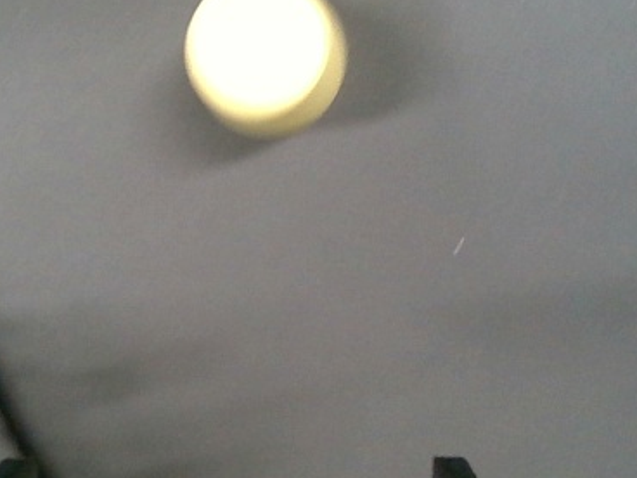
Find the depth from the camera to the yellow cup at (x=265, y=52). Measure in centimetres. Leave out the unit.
26.4
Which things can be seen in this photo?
A bright pale yellow round object, a small light fleck, a grey surface and dark parts at the bottom edge are in view.
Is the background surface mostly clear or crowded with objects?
The surface is mostly clear.
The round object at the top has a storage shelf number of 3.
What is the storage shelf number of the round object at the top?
Its storage shelf number is 3.
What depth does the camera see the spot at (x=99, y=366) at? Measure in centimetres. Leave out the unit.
37.3
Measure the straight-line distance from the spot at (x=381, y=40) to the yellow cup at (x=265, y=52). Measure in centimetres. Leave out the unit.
10.3
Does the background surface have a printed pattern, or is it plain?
The surface is plain, with no printed pattern.
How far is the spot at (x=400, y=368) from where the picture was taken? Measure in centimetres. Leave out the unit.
37.9
